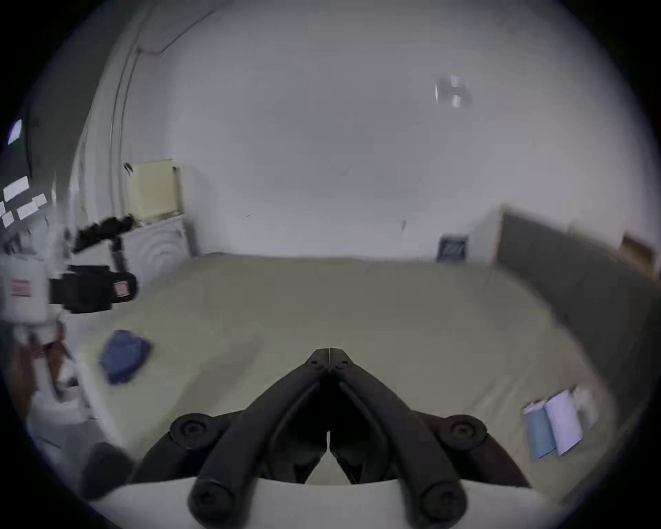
Operator: quick check: the point at x=443, y=409 or the point at x=476, y=185 closer to cam?
[A] the point at x=476, y=185 [B] the point at x=443, y=409
Robot: B
Operator: What's the depth to the point at x=433, y=405?
[A] 28.7 cm [B] 13.7 cm
Robot: A
Operator: Depth to the point at x=441, y=359, please.
[A] 39.1 cm [B] 10.8 cm [C] 20.6 cm
Robot: A
